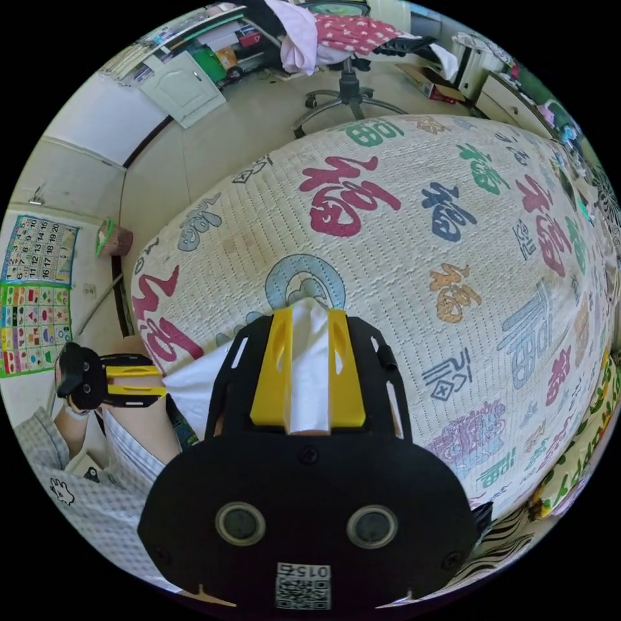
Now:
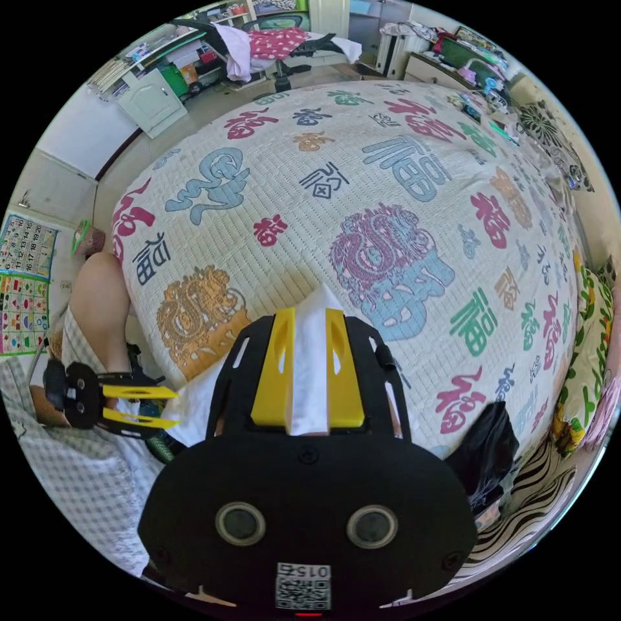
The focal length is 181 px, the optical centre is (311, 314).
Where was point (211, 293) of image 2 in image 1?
hidden
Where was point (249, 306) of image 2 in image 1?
hidden
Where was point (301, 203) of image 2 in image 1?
[415, 404]
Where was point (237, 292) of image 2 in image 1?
hidden
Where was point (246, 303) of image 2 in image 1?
hidden
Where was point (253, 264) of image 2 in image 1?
hidden
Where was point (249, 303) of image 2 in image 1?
hidden
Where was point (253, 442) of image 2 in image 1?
on the gripper
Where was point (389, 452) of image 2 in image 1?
on the gripper
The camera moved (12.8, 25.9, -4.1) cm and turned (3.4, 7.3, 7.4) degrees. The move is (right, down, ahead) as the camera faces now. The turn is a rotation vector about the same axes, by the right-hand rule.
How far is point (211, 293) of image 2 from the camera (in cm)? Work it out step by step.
Same point in image 1: hidden, so can't triangulate
Depth ≈ 23.9 cm
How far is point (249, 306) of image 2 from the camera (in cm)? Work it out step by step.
Same point in image 1: hidden, so can't triangulate
Depth ≈ 23.7 cm
